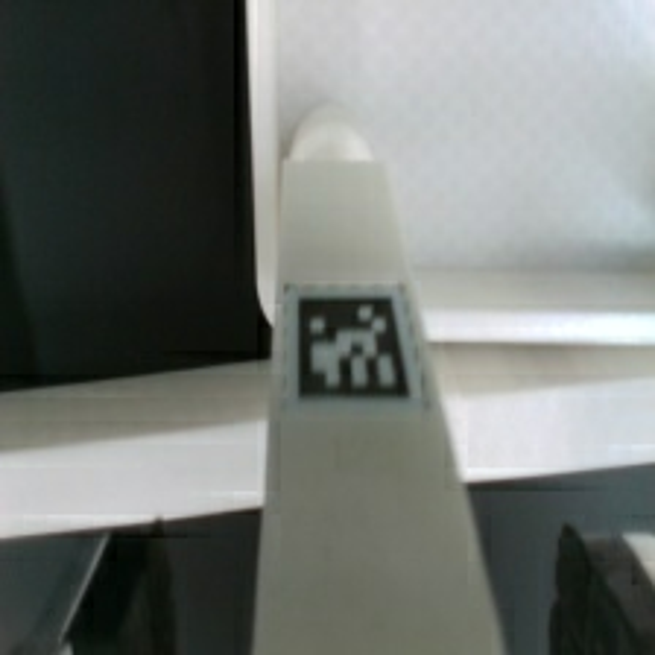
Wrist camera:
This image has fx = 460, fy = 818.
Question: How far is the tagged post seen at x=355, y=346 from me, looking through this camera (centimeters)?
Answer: 8.9 cm

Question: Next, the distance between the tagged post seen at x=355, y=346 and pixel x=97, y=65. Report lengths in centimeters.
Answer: 13.1 cm

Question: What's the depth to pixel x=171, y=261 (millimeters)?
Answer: 184 mm

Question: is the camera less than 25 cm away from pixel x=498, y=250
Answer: yes

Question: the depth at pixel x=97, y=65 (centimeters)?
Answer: 16.8 cm

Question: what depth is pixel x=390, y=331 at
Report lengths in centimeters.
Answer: 9.1 cm

